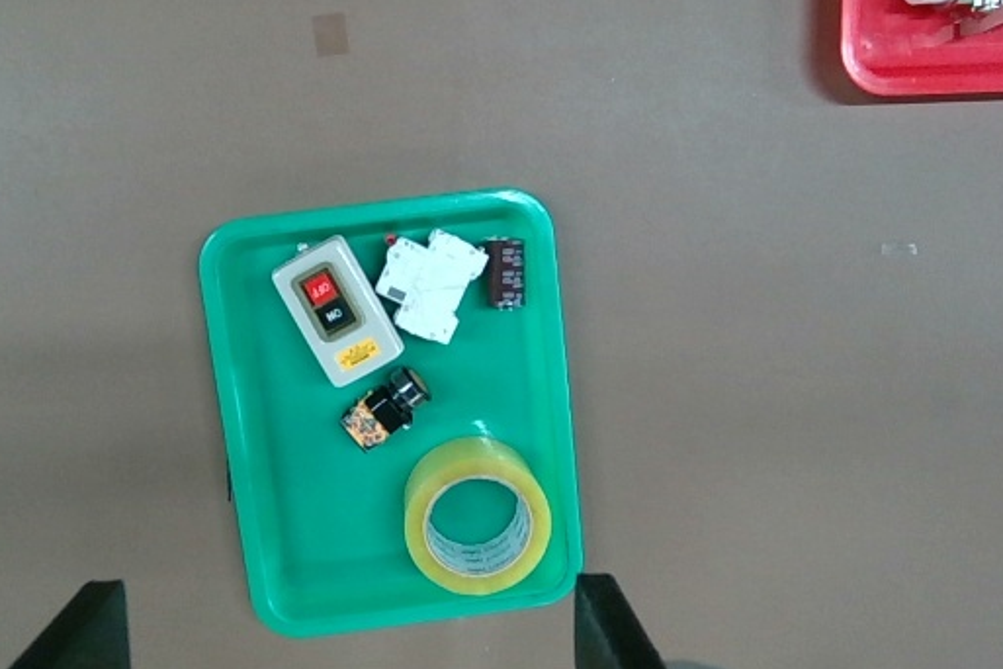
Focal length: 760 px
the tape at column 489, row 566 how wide 10.9 centimetres.
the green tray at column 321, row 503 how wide 26.2 centimetres.
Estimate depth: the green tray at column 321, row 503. 60.9 centimetres.
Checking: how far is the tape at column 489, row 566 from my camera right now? 58.5 centimetres.
